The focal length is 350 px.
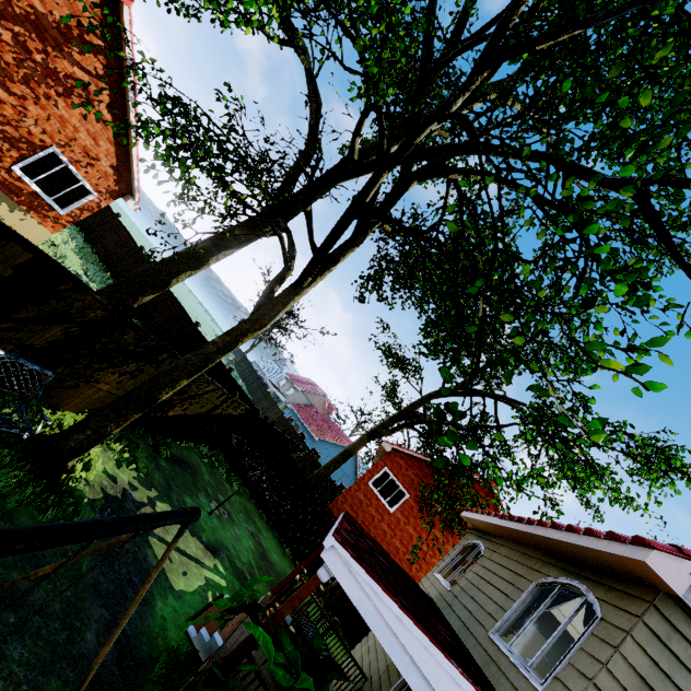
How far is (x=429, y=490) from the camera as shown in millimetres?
18148

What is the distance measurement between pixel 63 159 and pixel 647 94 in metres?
14.9

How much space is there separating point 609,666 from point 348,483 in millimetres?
43493

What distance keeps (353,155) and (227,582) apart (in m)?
13.3

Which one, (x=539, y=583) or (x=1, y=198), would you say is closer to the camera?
(x=539, y=583)

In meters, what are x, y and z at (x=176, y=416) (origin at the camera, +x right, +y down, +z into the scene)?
(-5.18, 2.15, 10.67)

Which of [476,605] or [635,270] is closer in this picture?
[476,605]

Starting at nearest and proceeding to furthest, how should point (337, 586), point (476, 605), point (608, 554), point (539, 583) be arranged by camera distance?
1. point (608, 554)
2. point (539, 583)
3. point (476, 605)
4. point (337, 586)

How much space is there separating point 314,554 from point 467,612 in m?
4.19

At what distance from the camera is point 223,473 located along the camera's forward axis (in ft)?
46.3

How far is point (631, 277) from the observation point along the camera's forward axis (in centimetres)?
301

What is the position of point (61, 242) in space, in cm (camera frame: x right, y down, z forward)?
(-1284, -468, 1575)

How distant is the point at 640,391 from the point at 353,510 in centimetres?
1983

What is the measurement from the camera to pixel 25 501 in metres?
4.97

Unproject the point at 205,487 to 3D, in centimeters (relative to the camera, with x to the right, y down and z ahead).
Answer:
(-460, 462, 1141)

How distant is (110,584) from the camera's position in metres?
5.38

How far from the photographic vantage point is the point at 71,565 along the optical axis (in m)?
4.98

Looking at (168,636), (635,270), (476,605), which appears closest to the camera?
(168,636)

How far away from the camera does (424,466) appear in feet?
66.8

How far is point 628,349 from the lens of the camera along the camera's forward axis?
86.7 inches

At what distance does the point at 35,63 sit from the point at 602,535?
16.7 meters

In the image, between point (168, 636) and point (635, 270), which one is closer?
point (168, 636)

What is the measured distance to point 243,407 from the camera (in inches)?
540
